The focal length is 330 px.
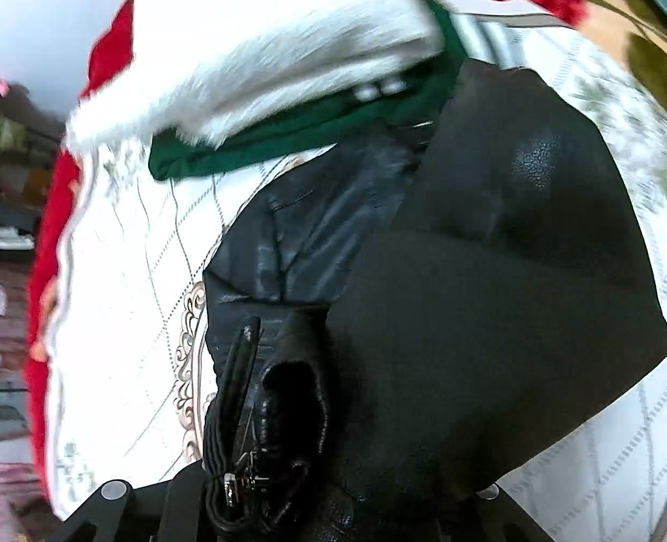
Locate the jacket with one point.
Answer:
[490, 284]

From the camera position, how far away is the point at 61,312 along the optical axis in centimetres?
39.9

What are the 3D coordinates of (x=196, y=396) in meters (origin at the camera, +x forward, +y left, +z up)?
(0.236, 0.108, -0.099)

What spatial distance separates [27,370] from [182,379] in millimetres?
510

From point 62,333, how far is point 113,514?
0.508 m

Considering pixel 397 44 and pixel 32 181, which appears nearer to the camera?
pixel 397 44

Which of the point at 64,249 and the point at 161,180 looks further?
the point at 64,249

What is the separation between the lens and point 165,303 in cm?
26.6

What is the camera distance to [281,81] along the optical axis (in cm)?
21.1

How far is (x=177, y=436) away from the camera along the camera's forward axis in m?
0.240

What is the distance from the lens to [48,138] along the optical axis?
1122 millimetres

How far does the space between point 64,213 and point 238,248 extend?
1.582 ft

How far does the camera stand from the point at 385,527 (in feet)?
0.198

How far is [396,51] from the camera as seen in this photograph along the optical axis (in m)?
0.187

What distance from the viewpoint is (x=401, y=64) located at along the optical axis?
0.639 ft

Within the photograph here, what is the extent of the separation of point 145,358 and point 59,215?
0.438 meters

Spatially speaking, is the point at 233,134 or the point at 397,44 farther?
the point at 233,134

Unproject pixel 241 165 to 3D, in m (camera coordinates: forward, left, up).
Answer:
(0.266, 0.076, 0.091)
